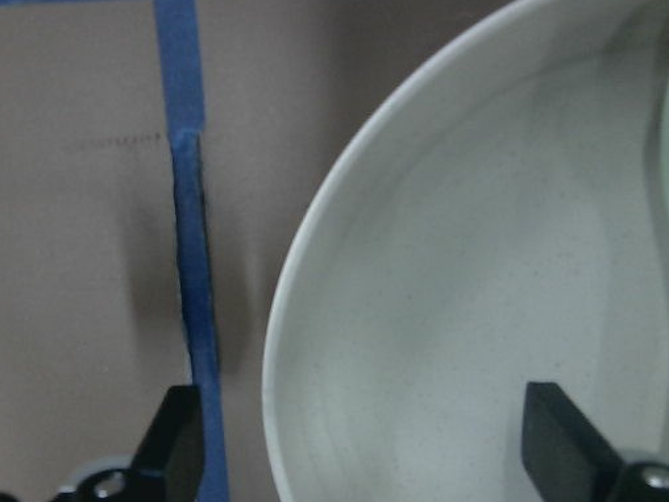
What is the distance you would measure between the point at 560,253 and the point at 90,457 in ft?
0.48

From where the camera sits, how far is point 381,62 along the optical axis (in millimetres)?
153

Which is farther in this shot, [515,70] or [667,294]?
[667,294]

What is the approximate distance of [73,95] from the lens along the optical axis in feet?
0.50

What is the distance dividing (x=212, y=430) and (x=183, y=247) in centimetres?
5.5

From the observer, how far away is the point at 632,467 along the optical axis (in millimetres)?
109

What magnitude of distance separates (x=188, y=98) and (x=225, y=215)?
0.03 meters

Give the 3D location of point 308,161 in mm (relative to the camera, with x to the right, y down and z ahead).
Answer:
(-7, -23, 159)

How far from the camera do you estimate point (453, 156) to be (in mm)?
161

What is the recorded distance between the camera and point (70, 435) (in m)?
0.18

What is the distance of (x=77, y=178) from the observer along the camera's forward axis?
0.513ft

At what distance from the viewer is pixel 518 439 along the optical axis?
184 mm

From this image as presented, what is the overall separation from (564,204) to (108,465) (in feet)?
0.49

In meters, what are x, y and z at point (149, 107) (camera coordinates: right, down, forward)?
(-0.046, -0.036, 0.153)

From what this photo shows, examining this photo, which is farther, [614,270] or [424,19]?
[614,270]

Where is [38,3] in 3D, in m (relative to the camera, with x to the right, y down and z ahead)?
(-0.071, -0.059, 0.145)

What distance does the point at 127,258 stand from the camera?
163 mm

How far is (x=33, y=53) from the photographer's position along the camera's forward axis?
148 mm

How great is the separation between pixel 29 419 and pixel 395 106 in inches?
5.27

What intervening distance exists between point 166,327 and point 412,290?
6.8cm
